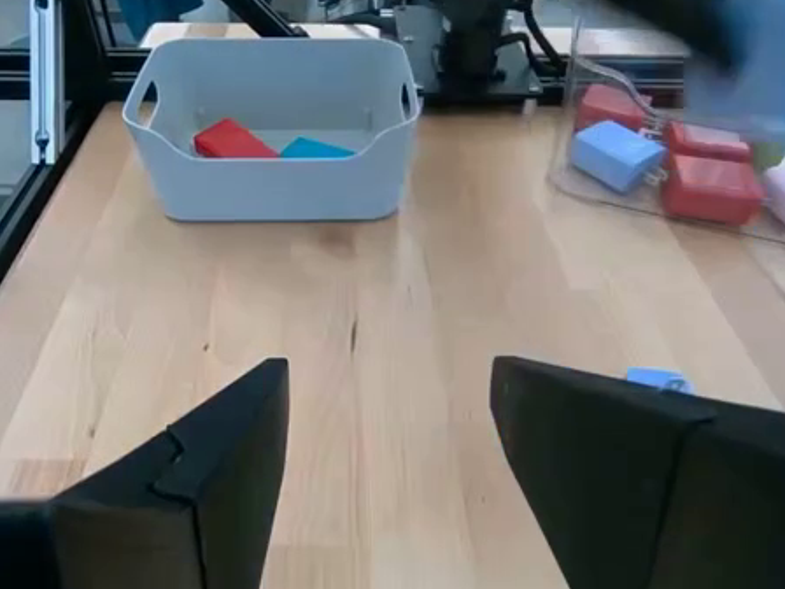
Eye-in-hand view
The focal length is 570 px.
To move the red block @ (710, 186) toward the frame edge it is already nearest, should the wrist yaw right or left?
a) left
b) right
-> a)
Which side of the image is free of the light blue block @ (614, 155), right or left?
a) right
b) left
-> b)
